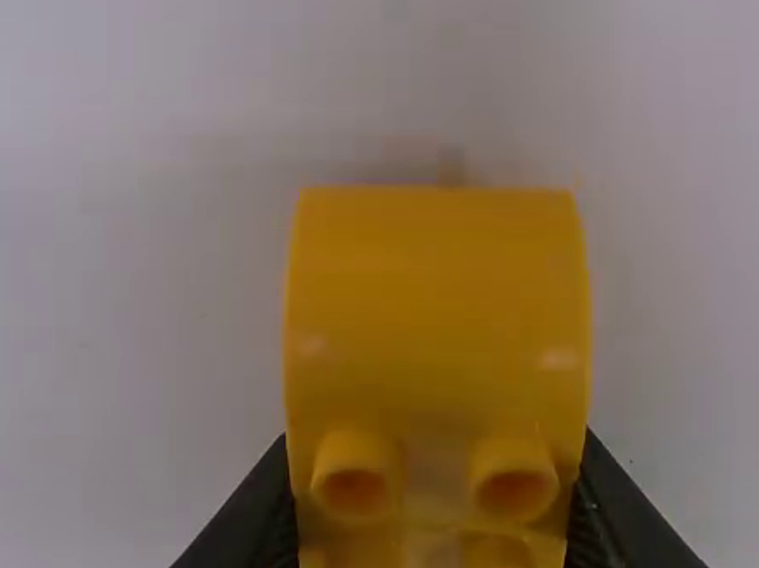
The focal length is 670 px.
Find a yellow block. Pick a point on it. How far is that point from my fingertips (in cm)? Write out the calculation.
Where the fingertips would meet: pixel (427, 465), depth ≈ 9.5 cm
Yellow block: pixel (438, 360), depth ≈ 6.8 cm
Ahead = object depth − fingertip depth = 6.8 − 9.5 = -2.7 cm
Right of the fingertips ≈ 0.1 cm
Down from the fingertips ≈ -2.0 cm
Total distance = √(ahead² + right² + down²) = √((-2.7)² + 0.1² + (-2.0)²) = 3.4 cm
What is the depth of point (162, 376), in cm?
10.4
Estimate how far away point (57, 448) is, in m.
0.11
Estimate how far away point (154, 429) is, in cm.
10.7
